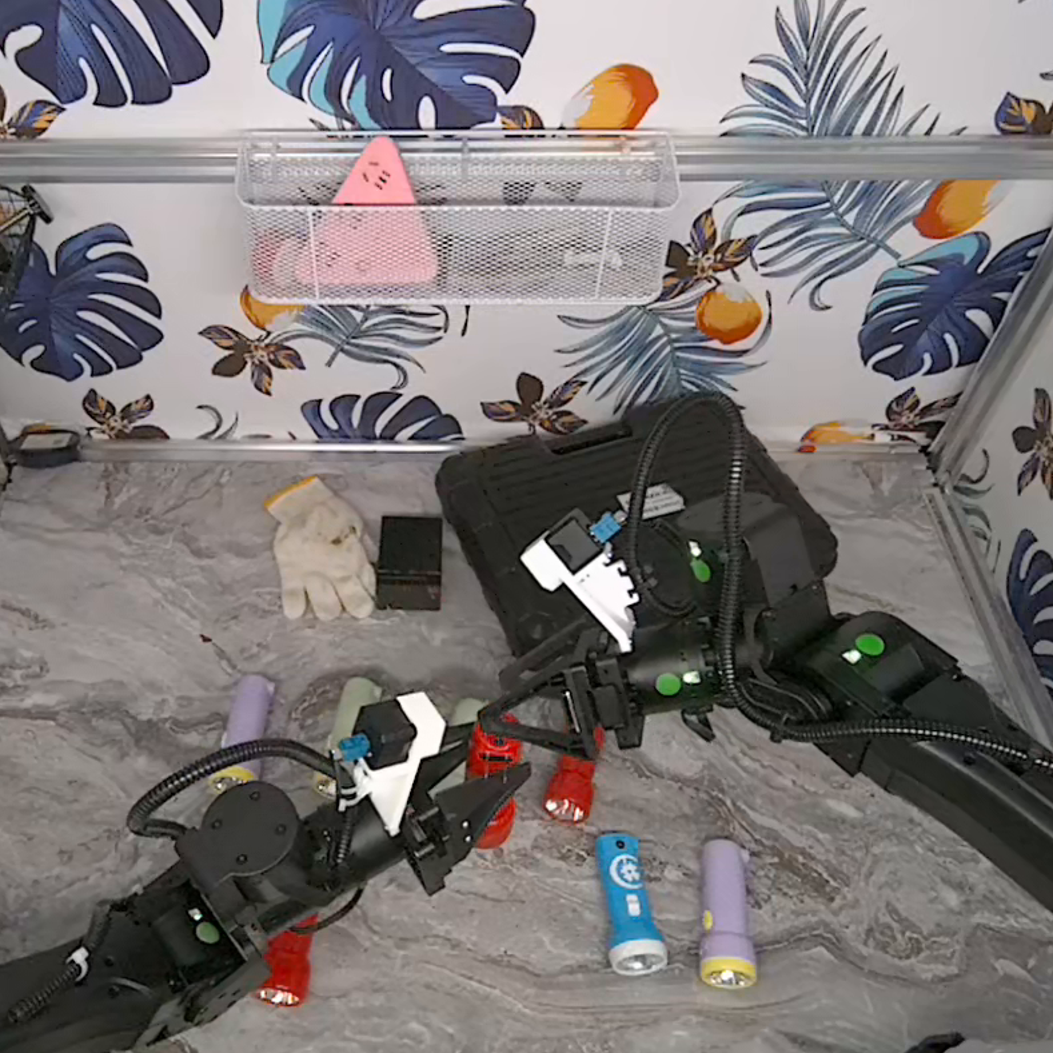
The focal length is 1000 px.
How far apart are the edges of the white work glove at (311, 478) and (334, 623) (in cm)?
19.5
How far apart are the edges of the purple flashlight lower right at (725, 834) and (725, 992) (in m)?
0.132
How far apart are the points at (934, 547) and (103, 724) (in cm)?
94.7
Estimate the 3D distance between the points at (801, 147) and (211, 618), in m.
0.765
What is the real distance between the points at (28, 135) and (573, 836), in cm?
84.0
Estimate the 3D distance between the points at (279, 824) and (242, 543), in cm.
61.4
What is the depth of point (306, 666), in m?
1.047
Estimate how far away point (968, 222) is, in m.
1.034
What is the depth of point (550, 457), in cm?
114.3
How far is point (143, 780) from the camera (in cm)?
96.1
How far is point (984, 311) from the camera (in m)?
1.134
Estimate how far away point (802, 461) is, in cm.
124.5
